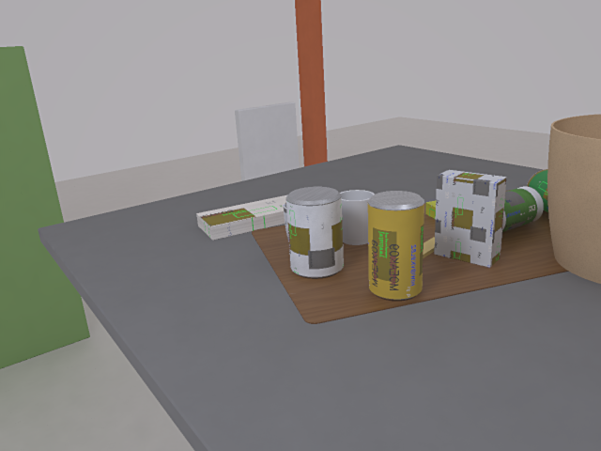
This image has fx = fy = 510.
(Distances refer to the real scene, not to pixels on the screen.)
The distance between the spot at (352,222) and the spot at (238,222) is 203 millimeters.
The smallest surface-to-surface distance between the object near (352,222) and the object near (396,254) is 118 millimeters.
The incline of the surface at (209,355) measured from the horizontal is 0 deg.
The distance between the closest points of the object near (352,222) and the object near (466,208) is 99 millimeters.
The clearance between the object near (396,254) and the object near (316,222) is 53 millimeters.
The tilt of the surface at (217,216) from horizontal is 0 deg.
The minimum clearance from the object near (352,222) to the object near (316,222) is 55 millimeters.
